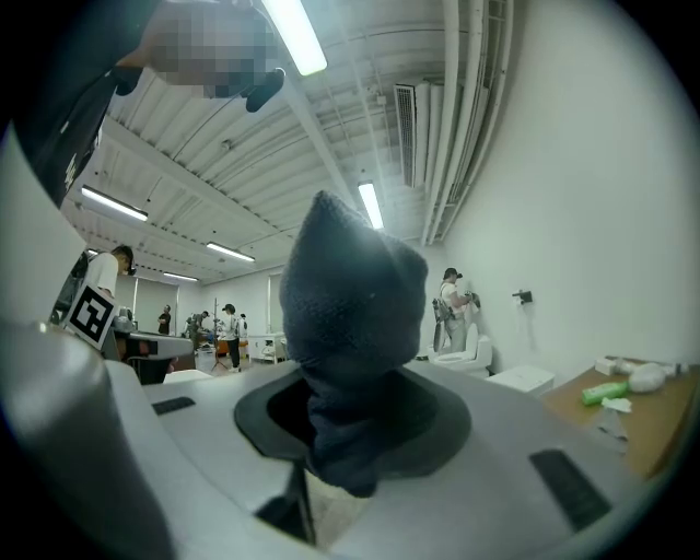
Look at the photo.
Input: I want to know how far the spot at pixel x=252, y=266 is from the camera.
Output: 4.18 meters, roughly.
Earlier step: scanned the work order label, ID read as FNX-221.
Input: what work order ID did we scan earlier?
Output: The work order ID scanned earlier was FNX-221.
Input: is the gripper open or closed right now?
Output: can't tell, jaws not clearly visible
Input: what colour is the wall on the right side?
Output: white
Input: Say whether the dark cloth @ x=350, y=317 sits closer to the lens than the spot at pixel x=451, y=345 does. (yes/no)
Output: yes
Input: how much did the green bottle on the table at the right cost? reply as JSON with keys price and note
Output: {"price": null, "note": "can't tell the price from the photo"}
